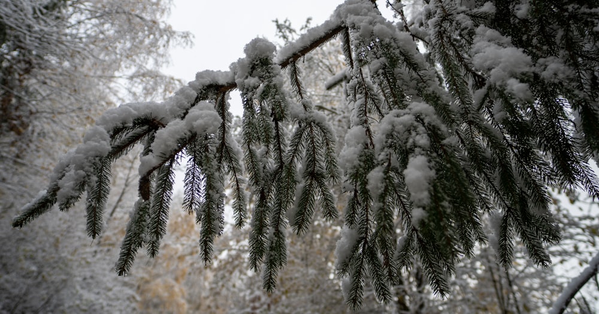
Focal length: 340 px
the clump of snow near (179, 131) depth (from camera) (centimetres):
45.4
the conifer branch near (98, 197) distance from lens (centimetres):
47.9
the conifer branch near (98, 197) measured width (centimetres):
2.8
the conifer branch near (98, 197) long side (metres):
0.113
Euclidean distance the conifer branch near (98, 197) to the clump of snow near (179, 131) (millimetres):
154
